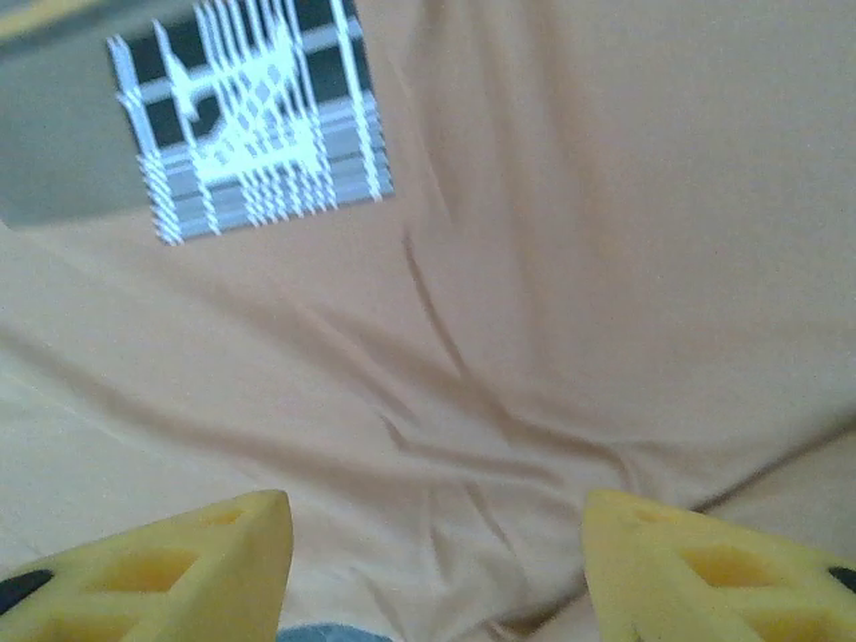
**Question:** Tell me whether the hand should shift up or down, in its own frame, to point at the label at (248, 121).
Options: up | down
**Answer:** up

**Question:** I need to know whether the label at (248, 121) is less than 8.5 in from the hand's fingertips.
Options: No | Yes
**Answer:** Yes

